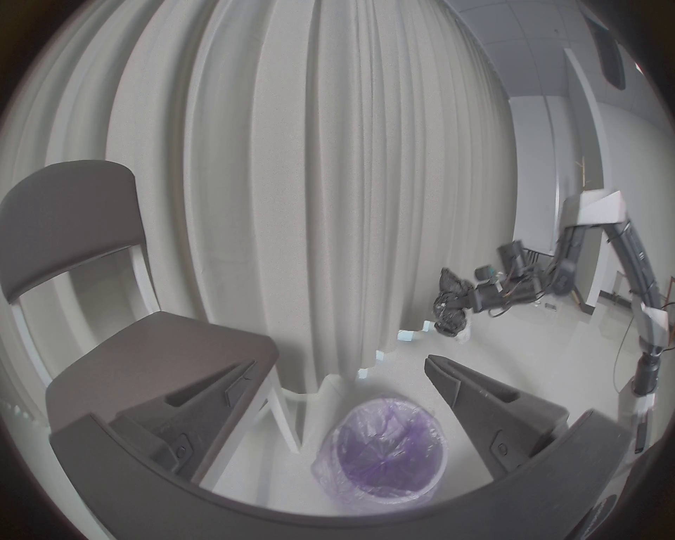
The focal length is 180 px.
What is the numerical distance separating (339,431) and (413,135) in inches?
36.22

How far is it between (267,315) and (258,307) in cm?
3.5

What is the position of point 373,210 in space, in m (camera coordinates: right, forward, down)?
(0.110, 0.511, -0.174)

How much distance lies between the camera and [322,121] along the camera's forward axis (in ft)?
1.326

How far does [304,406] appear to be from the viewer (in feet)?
1.870

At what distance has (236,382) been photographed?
0.074 metres

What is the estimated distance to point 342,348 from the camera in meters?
0.603

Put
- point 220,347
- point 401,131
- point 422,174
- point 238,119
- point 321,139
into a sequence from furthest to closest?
point 422,174
point 401,131
point 321,139
point 238,119
point 220,347

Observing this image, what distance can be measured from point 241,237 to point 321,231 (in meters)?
0.222

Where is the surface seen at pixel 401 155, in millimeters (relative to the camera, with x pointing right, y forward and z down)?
(228, 550, -399)

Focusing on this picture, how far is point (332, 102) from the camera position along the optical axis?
38.9 cm

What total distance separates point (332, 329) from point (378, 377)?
33.3cm

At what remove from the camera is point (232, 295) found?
0.404 m

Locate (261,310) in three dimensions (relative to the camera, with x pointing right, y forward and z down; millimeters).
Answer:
(-212, 494, 115)

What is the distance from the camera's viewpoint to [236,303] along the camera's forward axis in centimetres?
41.7

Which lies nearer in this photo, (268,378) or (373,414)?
(268,378)

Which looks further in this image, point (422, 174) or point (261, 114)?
point (422, 174)

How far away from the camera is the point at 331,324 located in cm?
60.1

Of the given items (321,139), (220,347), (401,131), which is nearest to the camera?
(220,347)

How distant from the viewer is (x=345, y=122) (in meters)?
0.401

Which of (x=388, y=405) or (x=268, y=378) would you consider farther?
(x=388, y=405)

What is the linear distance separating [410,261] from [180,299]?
0.824m

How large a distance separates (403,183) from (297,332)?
59.3 centimetres
